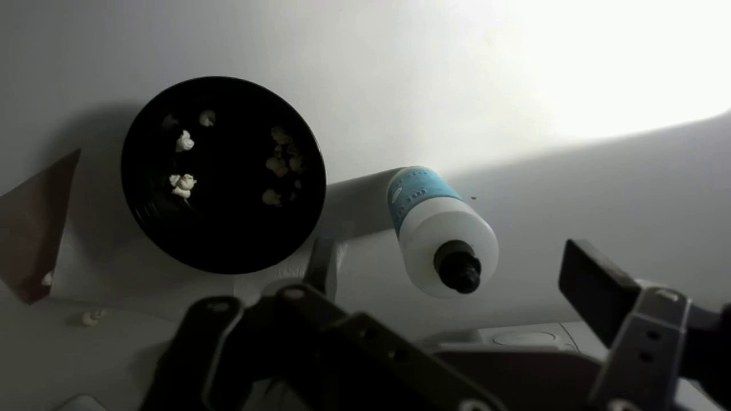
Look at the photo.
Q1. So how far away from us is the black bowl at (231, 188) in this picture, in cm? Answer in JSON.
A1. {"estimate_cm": 43}

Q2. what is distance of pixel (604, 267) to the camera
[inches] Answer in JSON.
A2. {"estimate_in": 5}

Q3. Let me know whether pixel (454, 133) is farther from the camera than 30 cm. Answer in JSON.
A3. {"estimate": true}

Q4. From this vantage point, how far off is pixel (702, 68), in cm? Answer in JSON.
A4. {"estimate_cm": 42}

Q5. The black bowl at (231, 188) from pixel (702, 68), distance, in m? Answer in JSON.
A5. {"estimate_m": 0.49}

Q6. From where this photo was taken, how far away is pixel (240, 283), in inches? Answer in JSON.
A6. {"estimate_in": 18}

